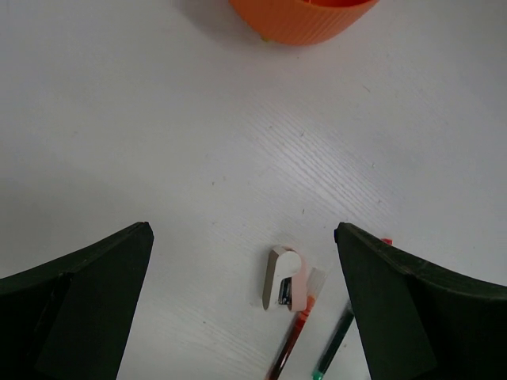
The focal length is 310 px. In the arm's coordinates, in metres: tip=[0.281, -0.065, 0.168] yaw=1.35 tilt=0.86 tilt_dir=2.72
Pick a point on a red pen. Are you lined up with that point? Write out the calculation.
Red pen: pixel (291, 344)
Spot straight below the gripper: (213, 203)
Offset right in the image ~ 0.080 m
Offset up in the image ~ -0.153 m
Image right, in the arm's axes = (cos(yaw), sin(yaw)) = (cos(1.35), sin(1.35)) = (0.219, 0.976)
Image up, in the arm's axes = (-sin(yaw), cos(yaw)) = (-0.976, 0.219)
Move = offset right * image right + offset up * image up = 0.080 * (0.219, 0.976) + (-0.153) * (-0.976, 0.219) = (0.167, 0.045) m
New position = tip + move = (0.281, -0.065) + (0.167, 0.045) = (0.448, -0.020) m
Length of the move = sqrt(0.167**2 + 0.045**2) = 0.173 m
Lined up (within 0.02 m)? 0.173 >= 0.02, so no
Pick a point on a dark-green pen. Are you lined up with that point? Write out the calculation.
Dark-green pen: pixel (334, 348)
Spot straight below the gripper: (213, 203)
Offset right in the image ~ 0.130 m
Offset up in the image ~ -0.164 m
Image right, in the arm's axes = (cos(yaw), sin(yaw)) = (cos(1.35), sin(1.35)) = (0.219, 0.976)
Image up, in the arm's axes = (-sin(yaw), cos(yaw)) = (-0.976, 0.219)
Move = offset right * image right + offset up * image up = 0.130 * (0.219, 0.976) + (-0.164) * (-0.976, 0.219) = (0.189, 0.091) m
New position = tip + move = (0.281, -0.065) + (0.189, 0.091) = (0.470, 0.026) m
Length of the move = sqrt(0.189**2 + 0.091**2) = 0.210 m
Lined up (within 0.02 m)? 0.210 >= 0.02, so no
